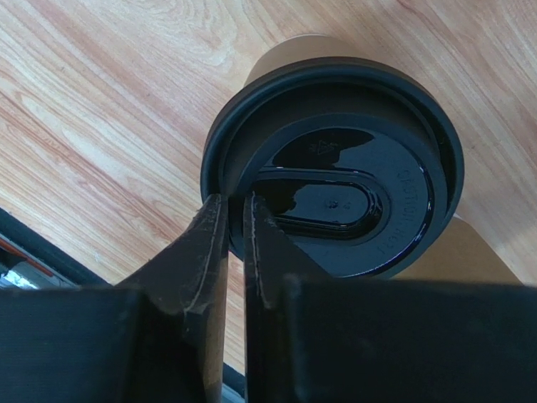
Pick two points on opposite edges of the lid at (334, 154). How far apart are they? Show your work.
True span ≈ 8.1 cm
Endpoints: (236, 95), (446, 221)
Span in the image = √((446 - 236)² + (221 - 95)²) = 245 px
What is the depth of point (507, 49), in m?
0.222
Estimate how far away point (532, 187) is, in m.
0.257
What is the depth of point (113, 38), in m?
0.231
